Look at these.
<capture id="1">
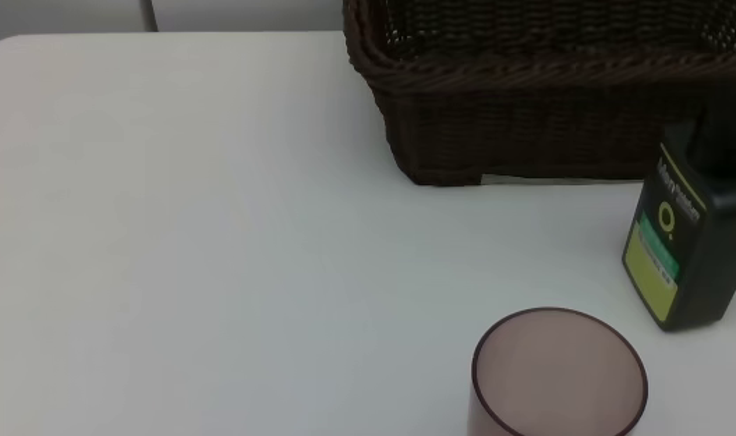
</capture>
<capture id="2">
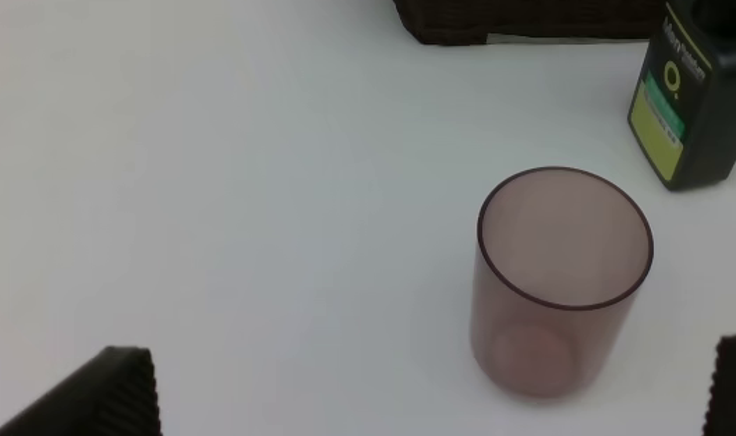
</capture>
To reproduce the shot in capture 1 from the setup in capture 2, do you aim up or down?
up

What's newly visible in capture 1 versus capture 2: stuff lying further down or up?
up

